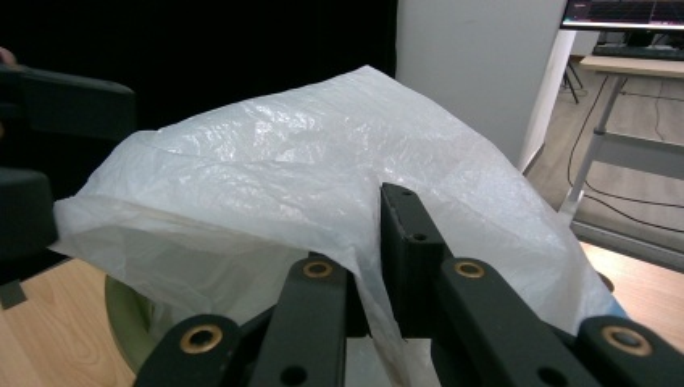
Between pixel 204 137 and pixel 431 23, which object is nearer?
pixel 204 137

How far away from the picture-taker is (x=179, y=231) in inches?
3.73

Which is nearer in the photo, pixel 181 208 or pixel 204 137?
pixel 181 208

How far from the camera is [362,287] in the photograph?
75 mm

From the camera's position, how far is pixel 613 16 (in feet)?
4.584

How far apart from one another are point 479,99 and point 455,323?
6.089 ft

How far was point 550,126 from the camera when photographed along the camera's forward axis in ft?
8.964

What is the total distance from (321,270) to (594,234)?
73.66 inches

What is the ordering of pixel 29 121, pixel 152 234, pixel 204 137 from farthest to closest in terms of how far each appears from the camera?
pixel 29 121
pixel 204 137
pixel 152 234

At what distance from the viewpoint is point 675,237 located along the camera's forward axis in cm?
152.8

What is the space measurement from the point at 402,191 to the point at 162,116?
1.247 meters

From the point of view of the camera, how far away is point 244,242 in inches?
3.70

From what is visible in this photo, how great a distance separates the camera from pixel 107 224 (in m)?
0.094

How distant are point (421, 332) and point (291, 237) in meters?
0.039

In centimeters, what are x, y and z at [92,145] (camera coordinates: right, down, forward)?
(-72.1, -13.6, 101.1)

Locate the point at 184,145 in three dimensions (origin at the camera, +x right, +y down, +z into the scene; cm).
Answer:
(-5.4, -1.6, 12.0)

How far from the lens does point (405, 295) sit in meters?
0.076
